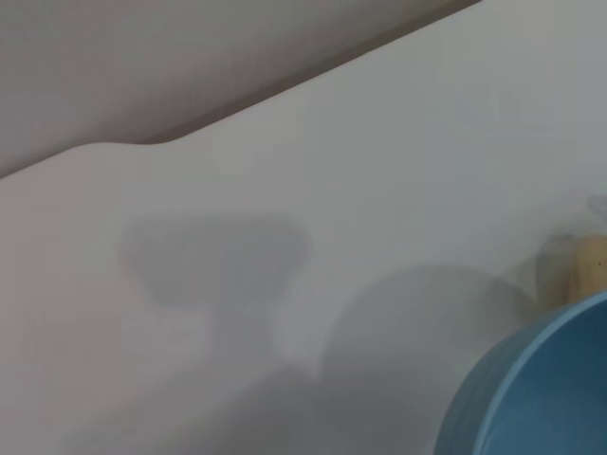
Q: What is the depth value of the spot seen at (x=588, y=267)? Give it in mm.
A: About 344 millimeters.
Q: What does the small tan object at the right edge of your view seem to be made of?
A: Possibly wood or cork
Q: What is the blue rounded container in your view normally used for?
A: Holding things, such as food
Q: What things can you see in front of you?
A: A blue rounded container, a small tan object and a pale surface
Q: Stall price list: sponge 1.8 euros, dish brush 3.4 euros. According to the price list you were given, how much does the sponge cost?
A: The sponge costs 1.8 euros.
